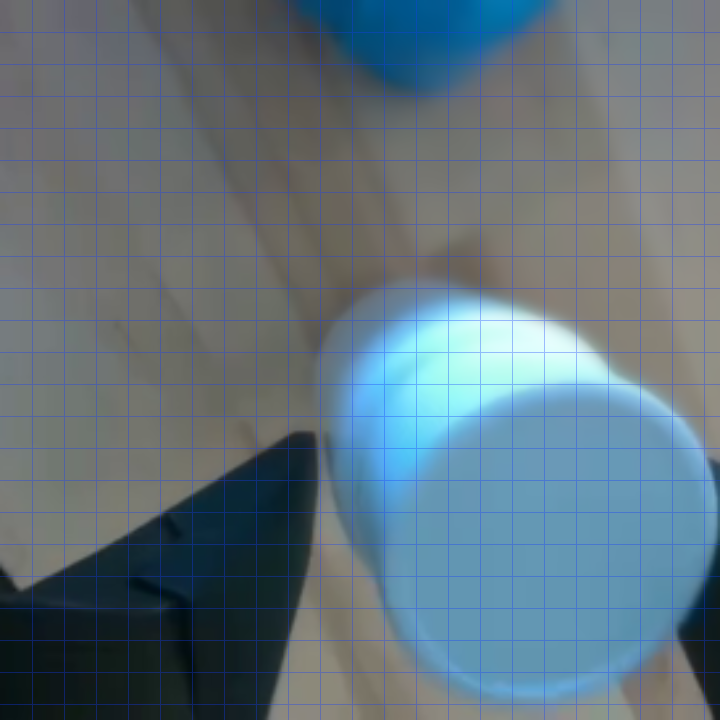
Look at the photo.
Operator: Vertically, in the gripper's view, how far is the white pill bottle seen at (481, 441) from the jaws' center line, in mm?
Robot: up 25
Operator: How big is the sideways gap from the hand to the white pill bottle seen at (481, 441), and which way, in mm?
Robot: left 5
